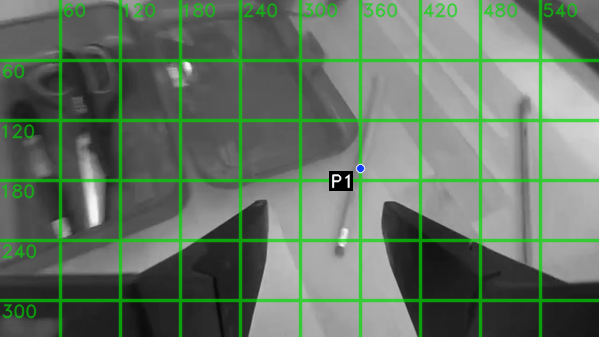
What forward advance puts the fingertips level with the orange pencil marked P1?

142 mm

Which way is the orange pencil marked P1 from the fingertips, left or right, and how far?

right by 40 mm

